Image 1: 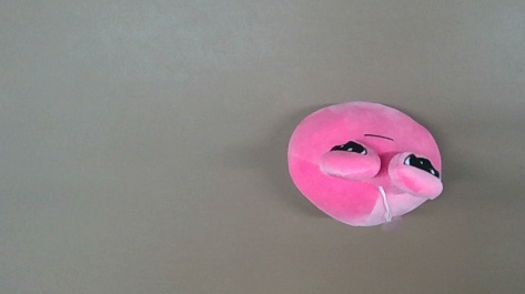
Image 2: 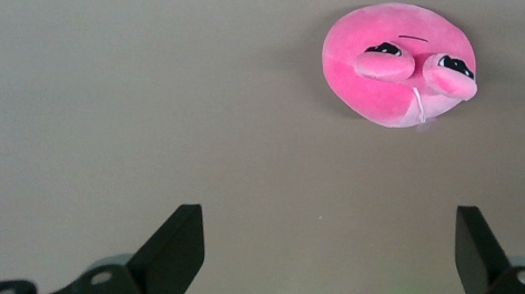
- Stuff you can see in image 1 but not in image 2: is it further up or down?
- Up
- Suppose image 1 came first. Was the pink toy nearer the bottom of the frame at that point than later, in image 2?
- Yes
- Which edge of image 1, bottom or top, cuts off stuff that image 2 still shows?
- Bottom
